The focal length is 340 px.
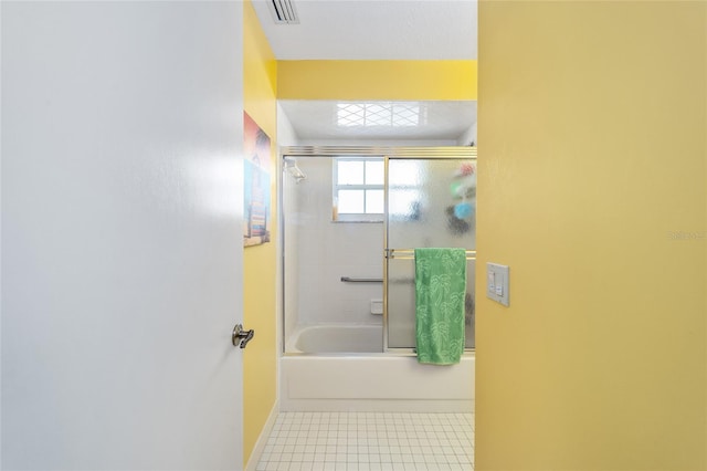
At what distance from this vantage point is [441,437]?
2.13 m

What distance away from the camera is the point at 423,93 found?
237cm

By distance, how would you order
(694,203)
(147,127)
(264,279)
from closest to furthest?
(694,203), (147,127), (264,279)

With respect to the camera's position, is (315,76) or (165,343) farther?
(315,76)

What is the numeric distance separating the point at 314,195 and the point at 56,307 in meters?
2.92

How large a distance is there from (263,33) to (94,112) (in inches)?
73.3

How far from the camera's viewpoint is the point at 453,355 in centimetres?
240

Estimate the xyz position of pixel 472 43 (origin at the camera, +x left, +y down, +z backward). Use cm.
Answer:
(-74, -120, -213)

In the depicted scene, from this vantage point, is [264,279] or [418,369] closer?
[264,279]

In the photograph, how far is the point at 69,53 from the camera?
17.1 inches

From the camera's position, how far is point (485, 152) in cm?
112

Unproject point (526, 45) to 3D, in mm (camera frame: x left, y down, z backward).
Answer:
(-432, -474, -854)

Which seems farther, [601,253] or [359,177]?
[359,177]

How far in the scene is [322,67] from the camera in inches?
93.0

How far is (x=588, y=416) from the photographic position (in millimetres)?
642

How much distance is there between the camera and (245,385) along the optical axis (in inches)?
66.7

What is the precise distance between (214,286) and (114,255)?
0.38m

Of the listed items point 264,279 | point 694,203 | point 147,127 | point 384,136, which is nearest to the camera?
point 694,203

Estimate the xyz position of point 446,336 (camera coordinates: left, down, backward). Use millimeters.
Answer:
(-659, 713, -2410)

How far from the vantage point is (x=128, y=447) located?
21.4 inches

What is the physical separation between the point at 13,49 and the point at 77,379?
40 cm

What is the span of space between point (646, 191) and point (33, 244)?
83 centimetres

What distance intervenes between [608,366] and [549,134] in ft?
1.59
